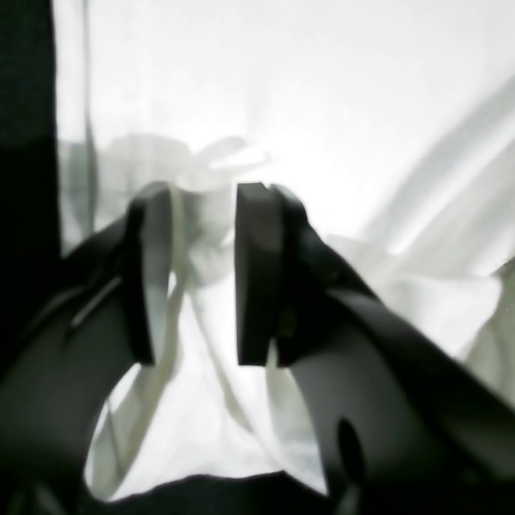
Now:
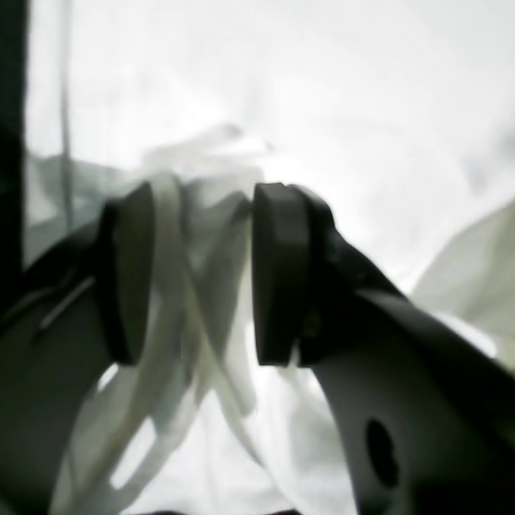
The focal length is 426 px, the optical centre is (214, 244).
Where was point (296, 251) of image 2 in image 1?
moved
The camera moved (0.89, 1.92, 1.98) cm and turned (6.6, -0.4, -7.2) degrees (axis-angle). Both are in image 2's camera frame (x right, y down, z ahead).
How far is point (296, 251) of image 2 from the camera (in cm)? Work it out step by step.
Same point in image 1: it moved, so can't triangulate
Depth by eye: about 8.4 cm
